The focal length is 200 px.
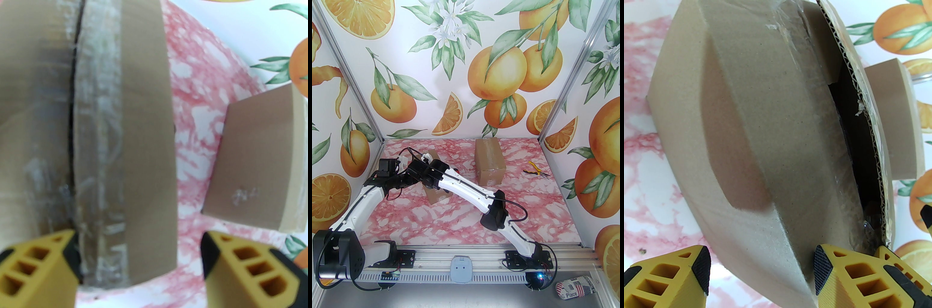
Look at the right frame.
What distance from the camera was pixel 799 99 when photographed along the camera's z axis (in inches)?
3.81

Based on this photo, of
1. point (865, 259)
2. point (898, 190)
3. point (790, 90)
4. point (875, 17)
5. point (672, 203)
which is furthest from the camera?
point (898, 190)

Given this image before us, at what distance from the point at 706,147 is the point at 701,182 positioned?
0.131ft

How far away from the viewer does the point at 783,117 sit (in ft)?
0.287

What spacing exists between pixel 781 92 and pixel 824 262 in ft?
0.255

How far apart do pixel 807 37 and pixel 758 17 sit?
0.039 metres

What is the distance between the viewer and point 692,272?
0.063 meters

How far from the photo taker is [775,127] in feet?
0.274

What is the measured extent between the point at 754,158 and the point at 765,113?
0.019m

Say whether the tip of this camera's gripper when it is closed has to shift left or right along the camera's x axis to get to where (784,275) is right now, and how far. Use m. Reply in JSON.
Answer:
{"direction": "right", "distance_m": 0.018}

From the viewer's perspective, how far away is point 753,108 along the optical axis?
77mm

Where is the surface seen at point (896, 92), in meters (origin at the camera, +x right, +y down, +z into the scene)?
(0.225, -0.114, 0.316)

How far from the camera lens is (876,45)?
52.6 cm

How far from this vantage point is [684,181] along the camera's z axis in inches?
6.64

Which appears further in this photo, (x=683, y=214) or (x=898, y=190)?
(x=898, y=190)

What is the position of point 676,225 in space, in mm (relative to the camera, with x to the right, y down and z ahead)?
(-109, 79, 191)

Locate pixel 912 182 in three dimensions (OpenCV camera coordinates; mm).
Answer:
(569, 117, 693)

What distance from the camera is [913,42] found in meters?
0.461

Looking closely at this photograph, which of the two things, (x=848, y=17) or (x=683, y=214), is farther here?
(x=848, y=17)

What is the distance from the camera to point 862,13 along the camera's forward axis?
0.396m

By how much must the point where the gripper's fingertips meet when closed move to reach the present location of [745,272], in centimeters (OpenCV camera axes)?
(-1.5, 6.3, 7.1)

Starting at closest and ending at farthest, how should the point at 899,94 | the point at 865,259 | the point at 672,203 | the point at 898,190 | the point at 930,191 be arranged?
the point at 865,259, the point at 672,203, the point at 899,94, the point at 930,191, the point at 898,190

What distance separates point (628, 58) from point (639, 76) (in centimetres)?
3.0

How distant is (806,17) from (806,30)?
14mm

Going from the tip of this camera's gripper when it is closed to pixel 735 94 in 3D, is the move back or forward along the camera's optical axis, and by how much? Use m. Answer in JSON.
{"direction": "back", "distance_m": 0.018}

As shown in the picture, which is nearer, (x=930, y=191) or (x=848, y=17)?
(x=848, y=17)

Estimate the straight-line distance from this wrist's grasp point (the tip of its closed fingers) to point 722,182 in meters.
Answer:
0.039
